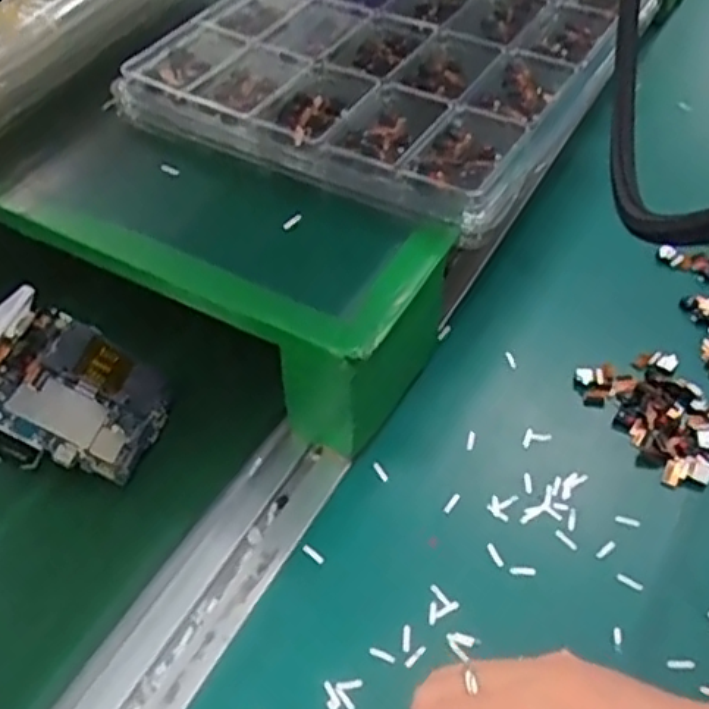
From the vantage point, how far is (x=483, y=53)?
492 millimetres

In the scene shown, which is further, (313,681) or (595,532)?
(595,532)

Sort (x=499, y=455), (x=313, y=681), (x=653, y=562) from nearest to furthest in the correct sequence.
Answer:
(x=313, y=681) → (x=653, y=562) → (x=499, y=455)

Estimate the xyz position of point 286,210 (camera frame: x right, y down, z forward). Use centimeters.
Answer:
(-3.4, -7.3, 42.4)

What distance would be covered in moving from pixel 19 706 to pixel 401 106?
1.142 ft

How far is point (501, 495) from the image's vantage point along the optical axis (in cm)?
41.5

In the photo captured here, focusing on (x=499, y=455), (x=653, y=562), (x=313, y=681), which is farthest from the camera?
(x=499, y=455)

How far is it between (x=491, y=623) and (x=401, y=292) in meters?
0.15

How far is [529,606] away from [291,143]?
0.25m

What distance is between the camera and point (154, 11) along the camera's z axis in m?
0.56

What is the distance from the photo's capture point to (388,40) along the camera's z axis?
50.5 centimetres

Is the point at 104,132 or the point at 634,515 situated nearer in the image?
the point at 634,515

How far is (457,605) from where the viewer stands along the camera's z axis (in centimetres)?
37.6

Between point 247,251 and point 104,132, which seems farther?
point 104,132

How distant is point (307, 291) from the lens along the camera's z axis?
385mm

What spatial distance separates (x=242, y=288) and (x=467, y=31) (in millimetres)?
237

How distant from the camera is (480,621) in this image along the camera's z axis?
1.222ft

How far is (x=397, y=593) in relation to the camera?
15.02 inches

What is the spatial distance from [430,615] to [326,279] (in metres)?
0.16

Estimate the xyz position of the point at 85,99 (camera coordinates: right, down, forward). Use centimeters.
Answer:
(-15.5, -14.8, 48.5)

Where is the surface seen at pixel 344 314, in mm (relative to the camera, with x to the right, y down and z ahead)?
(-5, -17, 371)

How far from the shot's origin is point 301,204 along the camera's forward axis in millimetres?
425

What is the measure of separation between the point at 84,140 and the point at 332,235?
167 mm
